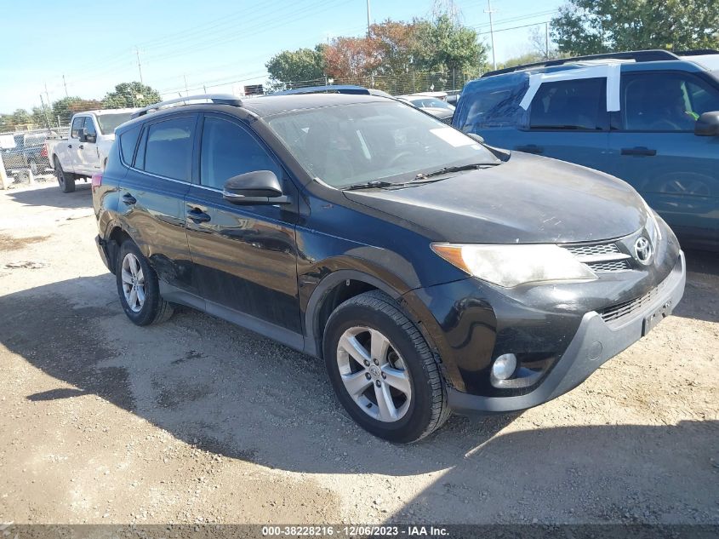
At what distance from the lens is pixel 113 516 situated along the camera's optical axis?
2.83 metres

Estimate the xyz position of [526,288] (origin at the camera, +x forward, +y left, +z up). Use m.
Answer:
(2.67, -0.76, -0.08)

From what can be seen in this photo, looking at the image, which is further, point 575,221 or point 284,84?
point 284,84

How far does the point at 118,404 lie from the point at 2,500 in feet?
3.11

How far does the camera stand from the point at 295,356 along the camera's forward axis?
4.36m

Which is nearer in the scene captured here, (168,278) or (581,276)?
(581,276)

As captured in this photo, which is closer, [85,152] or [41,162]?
[85,152]

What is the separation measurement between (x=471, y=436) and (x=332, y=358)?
0.87 m

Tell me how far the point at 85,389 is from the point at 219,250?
140 cm

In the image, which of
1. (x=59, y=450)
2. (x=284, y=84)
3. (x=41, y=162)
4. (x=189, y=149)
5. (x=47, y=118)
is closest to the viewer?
(x=59, y=450)

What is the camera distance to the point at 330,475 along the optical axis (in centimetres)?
297

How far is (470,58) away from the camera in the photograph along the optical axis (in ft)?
131

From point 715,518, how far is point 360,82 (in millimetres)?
39966

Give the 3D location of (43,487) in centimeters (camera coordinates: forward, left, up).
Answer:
(310, 166, -115)

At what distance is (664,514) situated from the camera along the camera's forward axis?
2.48 metres

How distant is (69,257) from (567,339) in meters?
7.47

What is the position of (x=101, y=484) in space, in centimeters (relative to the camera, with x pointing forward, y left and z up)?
(307, 135, -112)

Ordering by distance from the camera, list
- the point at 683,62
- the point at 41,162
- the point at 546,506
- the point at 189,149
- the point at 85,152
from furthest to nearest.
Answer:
the point at 41,162 → the point at 85,152 → the point at 683,62 → the point at 189,149 → the point at 546,506

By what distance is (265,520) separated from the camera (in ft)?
8.86

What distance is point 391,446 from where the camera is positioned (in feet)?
10.3

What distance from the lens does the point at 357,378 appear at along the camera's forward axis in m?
3.19

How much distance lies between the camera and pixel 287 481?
116 inches

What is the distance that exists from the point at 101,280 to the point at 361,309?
4.91 m
